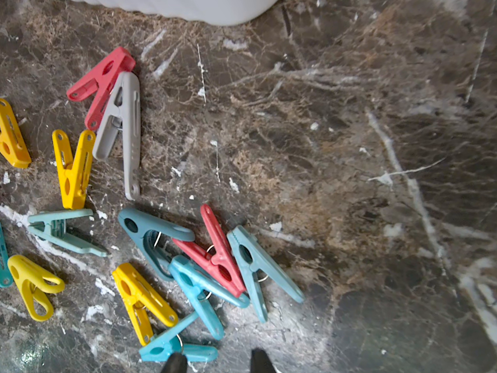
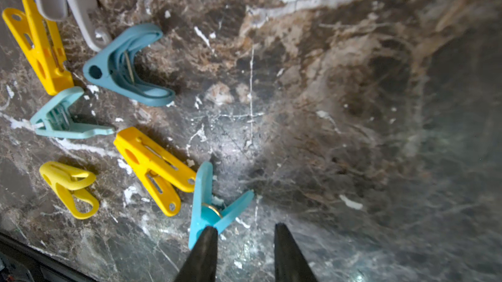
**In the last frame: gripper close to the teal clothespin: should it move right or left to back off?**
Right.

